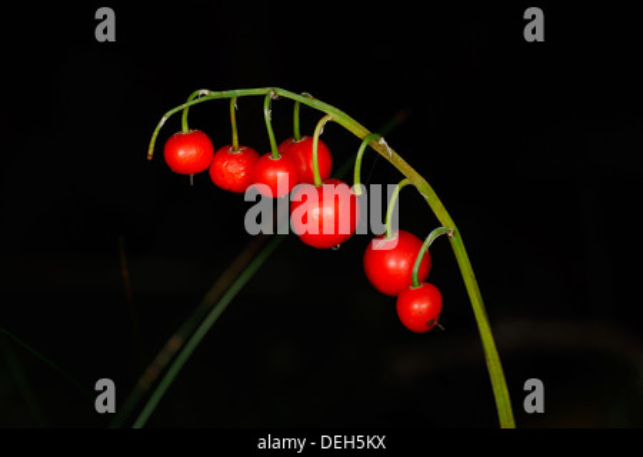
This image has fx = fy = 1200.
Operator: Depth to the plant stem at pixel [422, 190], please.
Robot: 15.2 centimetres
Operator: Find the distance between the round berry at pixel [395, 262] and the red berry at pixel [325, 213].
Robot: 1.2 centimetres
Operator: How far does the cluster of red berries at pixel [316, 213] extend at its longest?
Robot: 3.8 centimetres
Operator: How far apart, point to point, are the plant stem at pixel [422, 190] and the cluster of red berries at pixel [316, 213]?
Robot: 1.5 centimetres
